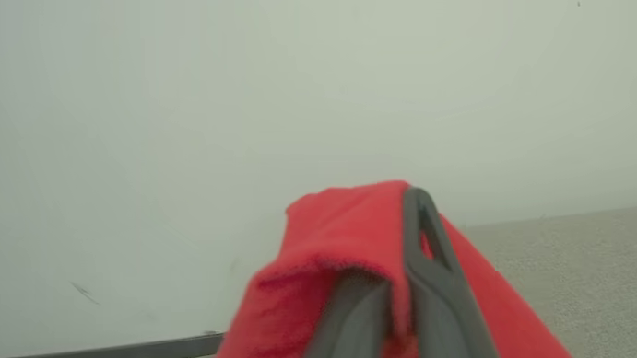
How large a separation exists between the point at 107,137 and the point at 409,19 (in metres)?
0.47

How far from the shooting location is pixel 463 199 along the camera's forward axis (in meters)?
0.74

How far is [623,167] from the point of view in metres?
0.71

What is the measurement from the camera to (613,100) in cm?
66.3

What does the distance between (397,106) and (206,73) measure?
277 mm

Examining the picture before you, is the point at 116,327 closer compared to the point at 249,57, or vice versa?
the point at 249,57

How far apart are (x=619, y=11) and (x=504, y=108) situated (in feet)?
0.68

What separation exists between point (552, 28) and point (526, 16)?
0.146 feet

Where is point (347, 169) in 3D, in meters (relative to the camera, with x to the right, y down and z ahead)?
(0.047, -0.014, 0.724)

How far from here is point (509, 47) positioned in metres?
0.64

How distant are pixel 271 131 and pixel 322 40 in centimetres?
15.3

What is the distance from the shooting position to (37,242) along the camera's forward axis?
2.564 ft

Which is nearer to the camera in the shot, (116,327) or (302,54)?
(302,54)

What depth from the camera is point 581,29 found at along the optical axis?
0.62 metres

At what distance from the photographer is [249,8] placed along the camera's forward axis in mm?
636

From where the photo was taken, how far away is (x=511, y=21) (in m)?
0.62

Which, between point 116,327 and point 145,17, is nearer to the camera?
point 145,17

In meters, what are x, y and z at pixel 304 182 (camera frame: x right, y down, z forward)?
(-0.020, 0.006, 0.730)

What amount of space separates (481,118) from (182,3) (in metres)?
0.45

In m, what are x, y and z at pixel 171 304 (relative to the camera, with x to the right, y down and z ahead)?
(-0.251, 0.219, 0.827)

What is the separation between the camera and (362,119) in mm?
691
